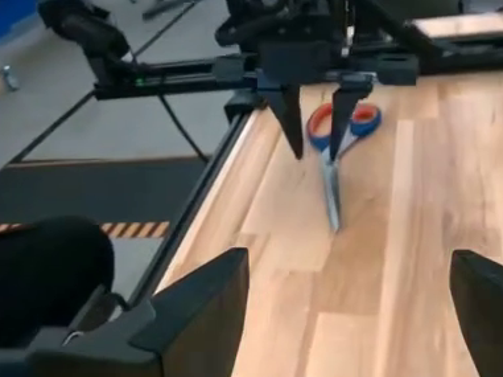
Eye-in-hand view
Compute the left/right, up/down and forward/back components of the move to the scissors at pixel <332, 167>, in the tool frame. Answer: 0.7 cm right / 7.2 cm down / 30.7 cm forward
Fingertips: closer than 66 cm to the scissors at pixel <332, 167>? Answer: yep
